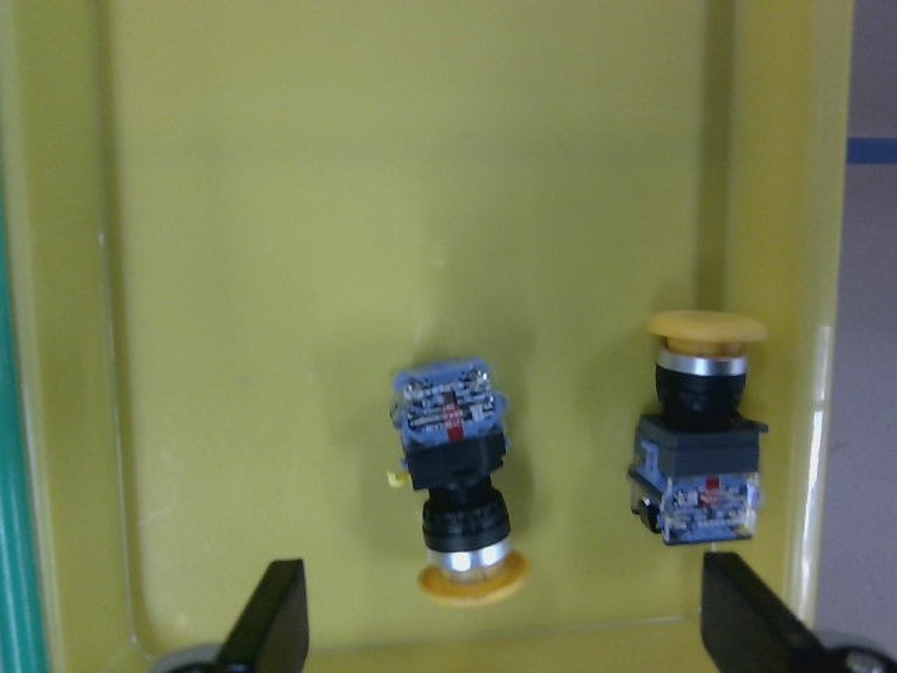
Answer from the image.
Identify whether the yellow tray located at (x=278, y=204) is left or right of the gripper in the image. left
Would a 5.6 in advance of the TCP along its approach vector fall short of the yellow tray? no
